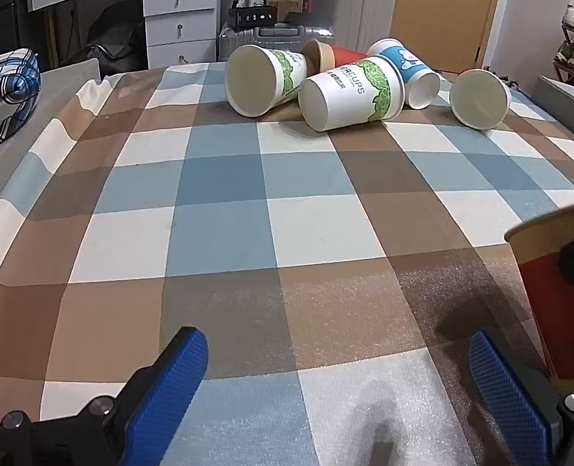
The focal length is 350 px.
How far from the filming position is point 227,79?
0.338 m

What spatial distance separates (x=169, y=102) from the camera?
374mm

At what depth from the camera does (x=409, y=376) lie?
14.5cm

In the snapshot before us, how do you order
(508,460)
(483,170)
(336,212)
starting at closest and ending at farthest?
1. (508,460)
2. (336,212)
3. (483,170)

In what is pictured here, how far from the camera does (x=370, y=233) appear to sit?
21.8cm

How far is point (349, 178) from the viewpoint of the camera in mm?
264

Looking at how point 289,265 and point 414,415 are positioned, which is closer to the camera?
point 414,415

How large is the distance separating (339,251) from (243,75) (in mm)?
218

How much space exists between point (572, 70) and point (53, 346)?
1858 mm

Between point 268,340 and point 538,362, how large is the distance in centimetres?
14.2

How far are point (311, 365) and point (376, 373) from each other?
0.097ft

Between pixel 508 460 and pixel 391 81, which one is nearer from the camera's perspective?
pixel 508 460

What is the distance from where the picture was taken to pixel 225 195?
0.243 m

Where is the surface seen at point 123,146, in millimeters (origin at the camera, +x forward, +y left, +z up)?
(297, 153, 78)

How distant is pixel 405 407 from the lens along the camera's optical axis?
13.4cm

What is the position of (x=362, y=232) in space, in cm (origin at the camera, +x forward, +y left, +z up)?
(21.9, -4.7, 0.1)

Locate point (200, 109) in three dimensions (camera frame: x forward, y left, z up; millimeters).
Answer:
(356, 95, 130)

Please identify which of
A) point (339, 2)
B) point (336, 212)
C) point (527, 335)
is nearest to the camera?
point (527, 335)

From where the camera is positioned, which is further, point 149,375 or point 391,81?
point 391,81

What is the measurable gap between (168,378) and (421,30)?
239.3 centimetres

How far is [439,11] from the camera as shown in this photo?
177.9 centimetres

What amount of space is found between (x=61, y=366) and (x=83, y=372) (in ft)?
0.048

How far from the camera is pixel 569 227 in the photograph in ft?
0.360
